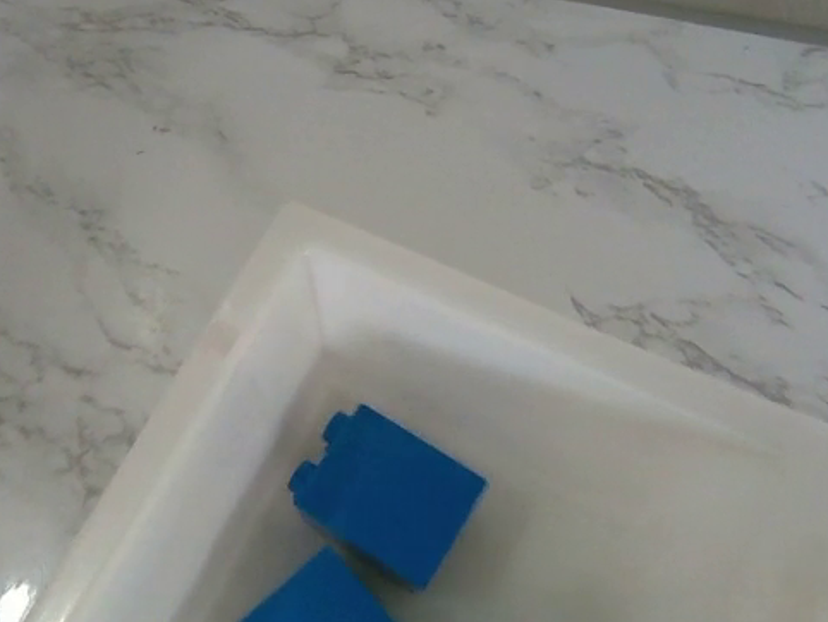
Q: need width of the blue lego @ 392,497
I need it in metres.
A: ~0.038m
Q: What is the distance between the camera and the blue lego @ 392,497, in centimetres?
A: ~16.7cm
